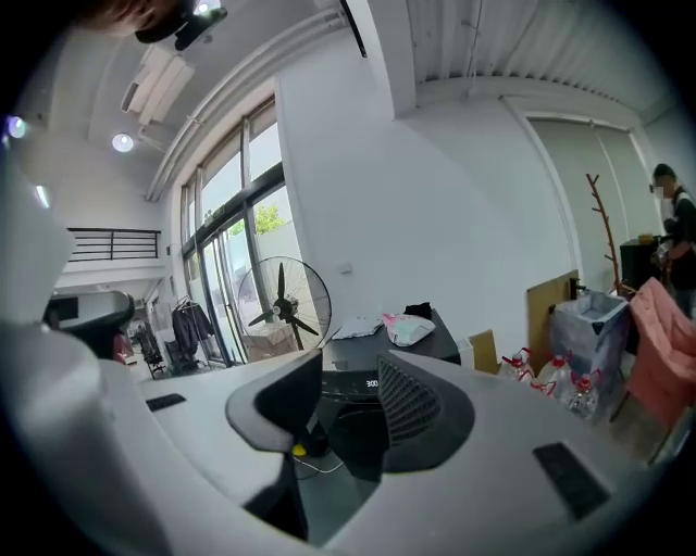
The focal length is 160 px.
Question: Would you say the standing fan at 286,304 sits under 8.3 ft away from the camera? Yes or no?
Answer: yes

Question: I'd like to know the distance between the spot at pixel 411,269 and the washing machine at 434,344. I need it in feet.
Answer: around 3.0 ft

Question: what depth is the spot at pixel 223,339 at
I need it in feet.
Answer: around 10.7 ft

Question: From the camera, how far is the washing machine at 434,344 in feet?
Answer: around 2.0 ft

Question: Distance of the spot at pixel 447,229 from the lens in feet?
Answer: around 4.2 ft

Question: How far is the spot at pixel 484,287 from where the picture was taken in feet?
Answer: around 4.0 ft

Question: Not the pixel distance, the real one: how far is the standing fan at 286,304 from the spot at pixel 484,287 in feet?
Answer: around 5.9 ft

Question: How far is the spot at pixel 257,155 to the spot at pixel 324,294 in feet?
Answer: around 9.7 ft

